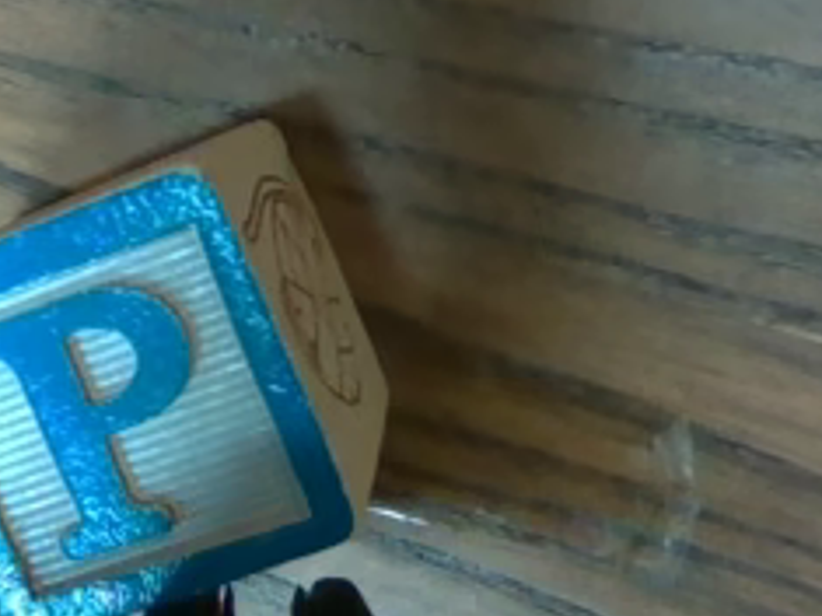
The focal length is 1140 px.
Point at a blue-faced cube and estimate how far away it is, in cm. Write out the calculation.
Position in the image: (124, 362)
Endpoints: (59, 206), (222, 582)
Apparent size = √((222 − 59)² + (582 − 206)²) = 410 px
Actual size ≈ 3.0 cm
Distance from the camera = focal length × actual size ÷ apparent size = 1140 × 3.0 ÷ 410 = 8.3 cm
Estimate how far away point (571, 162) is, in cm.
10.4
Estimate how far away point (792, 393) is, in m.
0.105
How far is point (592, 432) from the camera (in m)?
0.108
